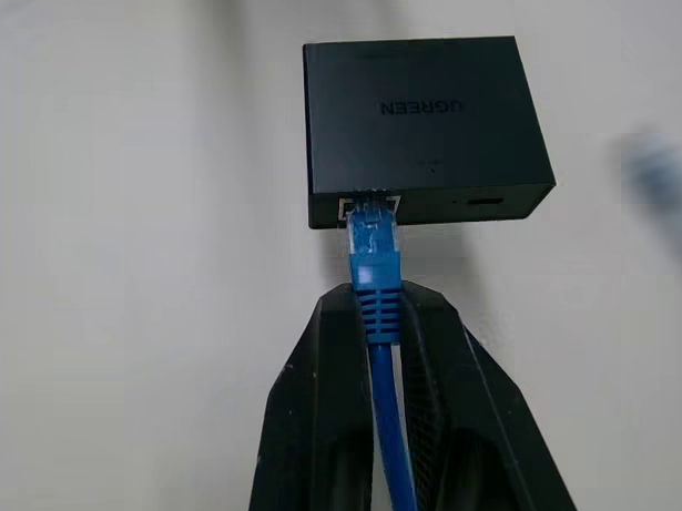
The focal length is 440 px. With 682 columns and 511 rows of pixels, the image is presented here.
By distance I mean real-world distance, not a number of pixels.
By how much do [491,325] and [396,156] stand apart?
7.9 centimetres

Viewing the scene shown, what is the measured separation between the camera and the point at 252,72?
195mm

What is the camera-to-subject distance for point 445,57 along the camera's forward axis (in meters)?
0.104

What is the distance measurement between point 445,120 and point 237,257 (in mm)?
88

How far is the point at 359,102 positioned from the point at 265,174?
0.082 metres

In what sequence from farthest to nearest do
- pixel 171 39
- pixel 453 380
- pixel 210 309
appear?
1. pixel 171 39
2. pixel 210 309
3. pixel 453 380

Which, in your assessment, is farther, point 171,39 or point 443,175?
point 171,39

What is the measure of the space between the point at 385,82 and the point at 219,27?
137mm

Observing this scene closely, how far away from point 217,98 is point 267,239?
7.2 cm

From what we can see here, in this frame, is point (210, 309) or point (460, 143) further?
point (210, 309)

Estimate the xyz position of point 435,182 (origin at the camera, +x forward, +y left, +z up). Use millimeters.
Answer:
(94, -20, 16)

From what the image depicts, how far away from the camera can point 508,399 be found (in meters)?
0.065

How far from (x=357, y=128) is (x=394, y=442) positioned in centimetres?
6.8

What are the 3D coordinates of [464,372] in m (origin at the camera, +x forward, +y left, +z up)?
(0.067, -0.019, -0.018)

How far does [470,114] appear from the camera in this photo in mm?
100

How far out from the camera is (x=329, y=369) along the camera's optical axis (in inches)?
2.62

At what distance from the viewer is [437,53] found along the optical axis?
105 millimetres

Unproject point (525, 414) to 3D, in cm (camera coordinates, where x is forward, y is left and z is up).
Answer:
(6.4, -2.7, -2.3)

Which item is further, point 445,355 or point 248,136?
point 248,136

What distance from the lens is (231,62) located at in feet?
0.640

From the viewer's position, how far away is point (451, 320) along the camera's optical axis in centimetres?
7.7

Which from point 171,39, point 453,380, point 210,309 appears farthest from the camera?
point 171,39

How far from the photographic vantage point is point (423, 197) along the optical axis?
0.318 ft
